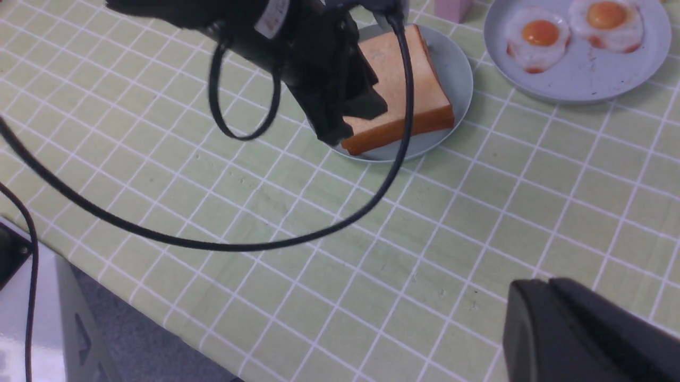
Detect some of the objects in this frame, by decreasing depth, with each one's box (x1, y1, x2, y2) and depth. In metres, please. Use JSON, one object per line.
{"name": "gray plate", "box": [333, 25, 473, 163], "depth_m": 0.539}
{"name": "fried egg", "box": [506, 6, 571, 74], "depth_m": 0.531}
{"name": "fried egg", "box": [568, 0, 644, 53], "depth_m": 0.518}
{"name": "gray plate", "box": [484, 0, 672, 104], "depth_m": 0.507}

